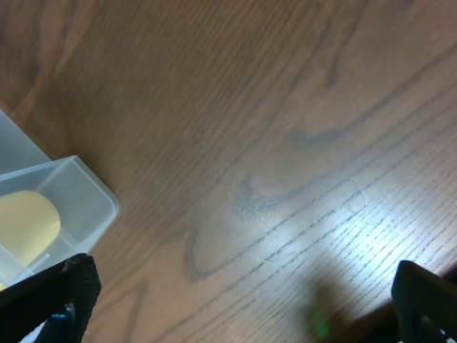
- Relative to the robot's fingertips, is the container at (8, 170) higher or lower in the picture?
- Higher
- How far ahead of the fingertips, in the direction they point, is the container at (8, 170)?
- About 7.7 inches
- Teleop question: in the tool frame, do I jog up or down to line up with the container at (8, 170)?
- Down
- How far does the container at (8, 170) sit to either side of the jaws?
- 8.9 inches left
